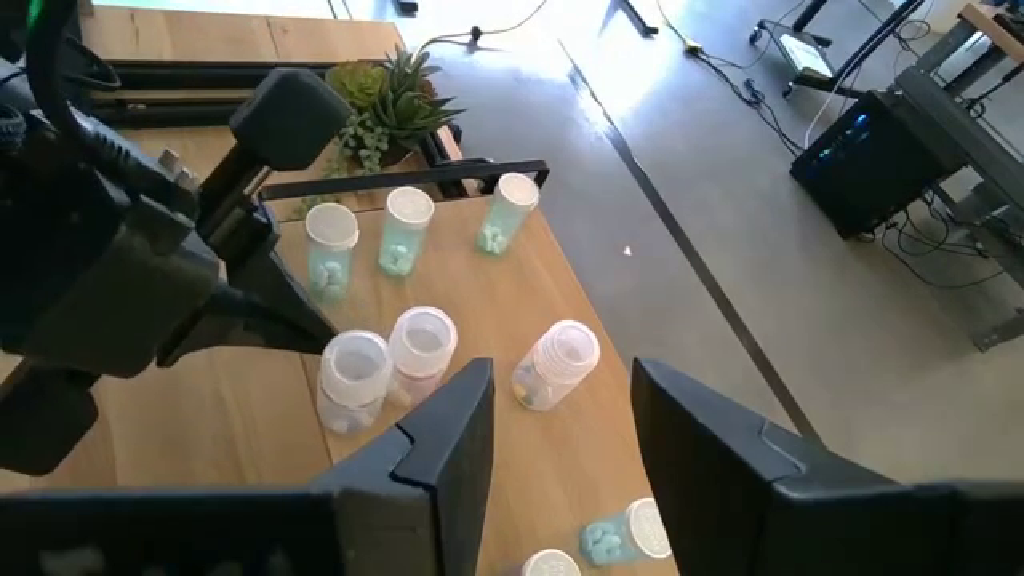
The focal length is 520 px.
To lose sight of the plastic cup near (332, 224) as quickly as possible by panning, which way should the camera go, right or left? Return JSON. Answer: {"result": "right"}
If the image were rotated by two quarter turns, would the plastic cup sit on the left or right? Return JSON. Answer: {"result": "right"}
